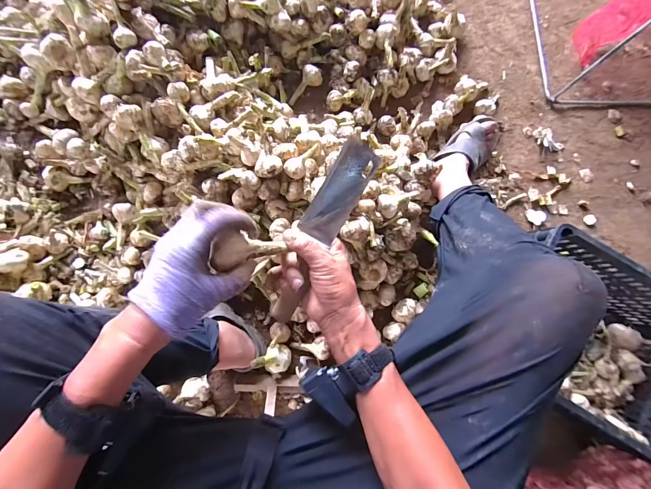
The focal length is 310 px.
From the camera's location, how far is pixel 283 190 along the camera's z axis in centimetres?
63.5

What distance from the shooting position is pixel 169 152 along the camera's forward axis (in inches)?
25.16

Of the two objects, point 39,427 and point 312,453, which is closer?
point 39,427

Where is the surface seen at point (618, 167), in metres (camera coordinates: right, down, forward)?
(0.789, -0.209, 0.856)

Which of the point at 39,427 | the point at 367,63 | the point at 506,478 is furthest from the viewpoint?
the point at 367,63

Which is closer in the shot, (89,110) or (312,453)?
(312,453)

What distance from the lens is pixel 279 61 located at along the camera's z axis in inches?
31.67

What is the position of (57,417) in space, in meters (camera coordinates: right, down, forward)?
(-0.215, 0.139, 0.242)

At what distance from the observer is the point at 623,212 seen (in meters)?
0.851

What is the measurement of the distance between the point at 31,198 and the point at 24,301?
61.0 centimetres

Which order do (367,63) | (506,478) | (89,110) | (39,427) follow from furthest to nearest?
1. (367,63)
2. (89,110)
3. (506,478)
4. (39,427)

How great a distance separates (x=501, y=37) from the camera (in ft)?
2.928

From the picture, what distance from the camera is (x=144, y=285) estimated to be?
28.2 cm

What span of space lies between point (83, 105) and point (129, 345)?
0.656 meters

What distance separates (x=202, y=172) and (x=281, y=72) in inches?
14.71

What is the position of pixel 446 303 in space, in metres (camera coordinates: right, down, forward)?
(0.170, 0.083, 0.442)

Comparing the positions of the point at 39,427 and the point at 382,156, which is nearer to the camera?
the point at 39,427

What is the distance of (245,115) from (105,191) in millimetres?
389

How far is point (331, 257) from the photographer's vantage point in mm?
363

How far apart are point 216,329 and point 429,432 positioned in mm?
407

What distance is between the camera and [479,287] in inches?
16.34

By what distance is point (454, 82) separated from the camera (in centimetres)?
87.4

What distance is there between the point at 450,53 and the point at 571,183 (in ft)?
1.554
